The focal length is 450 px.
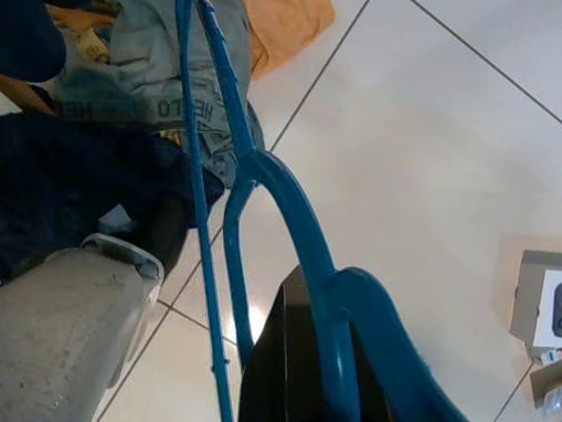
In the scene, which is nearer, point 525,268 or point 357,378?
point 357,378

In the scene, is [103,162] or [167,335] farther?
[167,335]

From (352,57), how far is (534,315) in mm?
496

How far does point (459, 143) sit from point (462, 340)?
32.6cm

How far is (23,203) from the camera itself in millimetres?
534

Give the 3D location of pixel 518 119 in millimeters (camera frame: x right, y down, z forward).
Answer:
(378, -145, 717)

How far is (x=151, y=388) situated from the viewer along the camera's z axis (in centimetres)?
66.6

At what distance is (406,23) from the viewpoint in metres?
0.667

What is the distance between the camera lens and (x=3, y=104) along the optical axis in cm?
59.1

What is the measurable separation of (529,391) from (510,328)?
0.127 m

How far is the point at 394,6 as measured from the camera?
658mm

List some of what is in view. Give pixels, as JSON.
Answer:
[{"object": "blue hanger", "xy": [298, 246]}]

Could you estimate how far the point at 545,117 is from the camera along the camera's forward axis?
725mm

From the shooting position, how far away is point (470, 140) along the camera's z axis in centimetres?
70.6

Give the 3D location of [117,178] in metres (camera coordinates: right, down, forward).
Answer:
(-0.209, -0.042, 0.566)

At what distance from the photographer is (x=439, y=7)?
66.5cm

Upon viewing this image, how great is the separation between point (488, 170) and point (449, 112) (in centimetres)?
11.5

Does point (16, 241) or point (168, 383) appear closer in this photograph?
point (16, 241)
